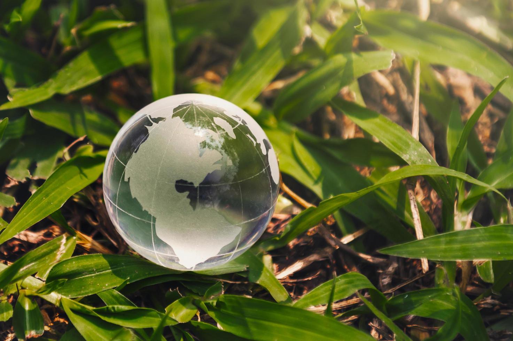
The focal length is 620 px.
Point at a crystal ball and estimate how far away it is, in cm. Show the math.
Position in the image: (191, 181)
Opposite edges: (143, 255), (238, 108)
Size in the image = √((238 − 143)² + (255 − 108)²) = 175 px
True size ≈ 5.8 cm
Distance = focal length × true size ÷ size in the image = 620 × 5.8 ÷ 175 = 20.5 cm
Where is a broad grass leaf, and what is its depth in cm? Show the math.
Position in the image: (351, 197)
Opposite edges: (258, 244), (461, 173)
Size in the image = √((461 − 258)² + (244 − 173)²) = 215 px
True size ≈ 8.0 cm
Distance = focal length × true size ÷ size in the image = 620 × 8.0 ÷ 215 = 23.1 cm
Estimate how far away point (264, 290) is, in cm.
23.6
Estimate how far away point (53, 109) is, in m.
0.266
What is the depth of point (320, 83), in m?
0.269
